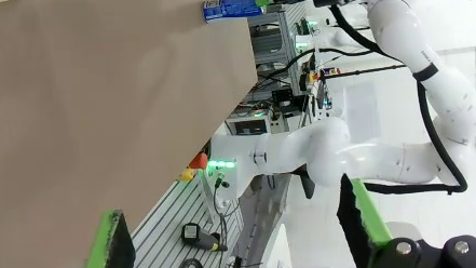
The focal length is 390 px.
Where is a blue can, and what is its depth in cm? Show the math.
Location: (242, 4)
Edge pixels: (203, 10), (269, 1)
Size in pixels = √((269 − 203)² + (10 − 1)²) = 67 px
Physical size ≈ 14.6 cm
Distance from the camera = focal length × physical size ÷ size in pixels = 390 × 14.6 ÷ 67 = 85.0 cm
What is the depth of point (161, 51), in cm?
66.2
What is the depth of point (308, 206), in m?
4.483
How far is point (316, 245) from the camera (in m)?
3.785
